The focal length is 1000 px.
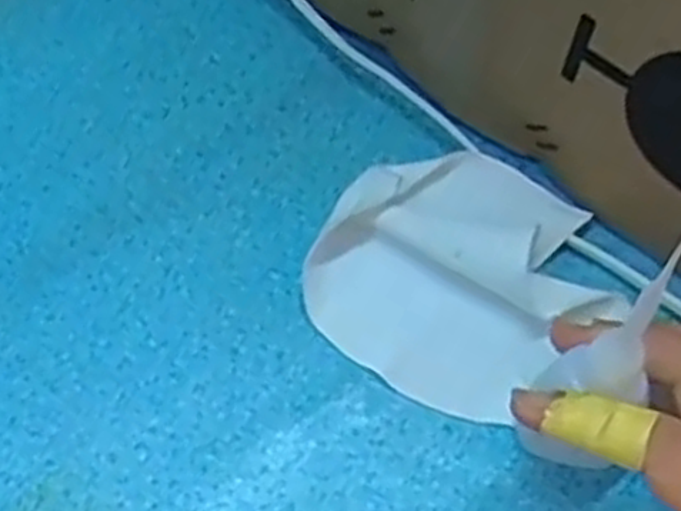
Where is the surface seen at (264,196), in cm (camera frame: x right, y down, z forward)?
(-3.1, -2.4, 39.7)

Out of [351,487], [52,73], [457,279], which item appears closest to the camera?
[351,487]

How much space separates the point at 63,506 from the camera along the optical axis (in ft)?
1.046

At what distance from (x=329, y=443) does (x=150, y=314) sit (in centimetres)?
8.2

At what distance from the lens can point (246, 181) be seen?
401 millimetres

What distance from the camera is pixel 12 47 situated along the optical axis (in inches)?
17.23

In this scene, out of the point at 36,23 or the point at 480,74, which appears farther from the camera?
the point at 36,23

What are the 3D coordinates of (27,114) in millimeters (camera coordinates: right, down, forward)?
(-134, -61, 415)

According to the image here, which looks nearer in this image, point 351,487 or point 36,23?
point 351,487

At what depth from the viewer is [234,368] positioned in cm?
35.3

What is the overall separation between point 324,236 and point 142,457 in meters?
0.107

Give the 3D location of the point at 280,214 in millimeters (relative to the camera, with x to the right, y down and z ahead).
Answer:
(-24, -16, 392)

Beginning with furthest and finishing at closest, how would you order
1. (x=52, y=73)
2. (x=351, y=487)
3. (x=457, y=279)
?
(x=52, y=73)
(x=457, y=279)
(x=351, y=487)

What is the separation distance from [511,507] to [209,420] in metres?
0.104

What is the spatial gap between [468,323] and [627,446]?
0.092 m

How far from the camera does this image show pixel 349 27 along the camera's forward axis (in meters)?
0.445

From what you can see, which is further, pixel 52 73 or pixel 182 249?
pixel 52 73

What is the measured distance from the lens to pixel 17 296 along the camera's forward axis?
1.190ft

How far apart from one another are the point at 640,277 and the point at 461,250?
0.221 feet

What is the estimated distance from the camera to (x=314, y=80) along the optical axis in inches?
17.14

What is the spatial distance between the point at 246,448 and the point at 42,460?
7.0cm

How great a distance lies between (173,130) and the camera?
416 millimetres

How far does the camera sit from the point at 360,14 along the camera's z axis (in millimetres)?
432
